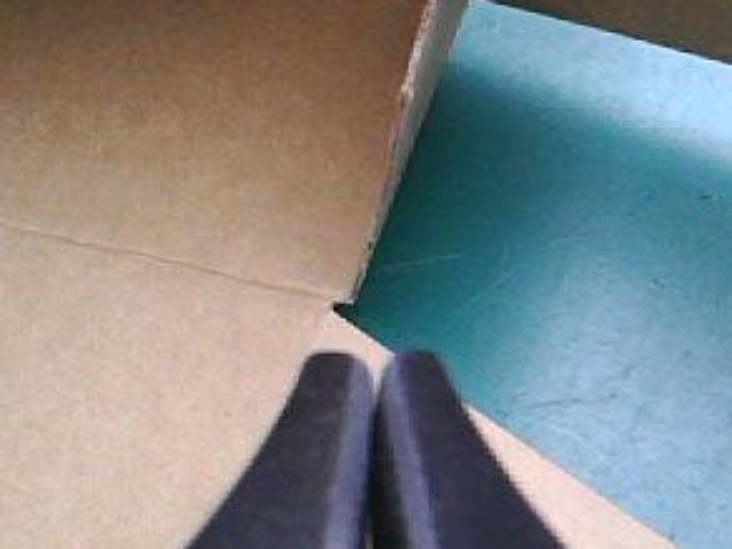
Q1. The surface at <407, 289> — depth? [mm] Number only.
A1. 311

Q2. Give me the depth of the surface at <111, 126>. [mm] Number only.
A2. 338

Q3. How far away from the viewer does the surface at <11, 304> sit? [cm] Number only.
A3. 32.1

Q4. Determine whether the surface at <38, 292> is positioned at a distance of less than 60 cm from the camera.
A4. yes

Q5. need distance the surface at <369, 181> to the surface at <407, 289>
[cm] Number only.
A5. 3.1

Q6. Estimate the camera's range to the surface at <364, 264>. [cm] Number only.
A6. 31.0

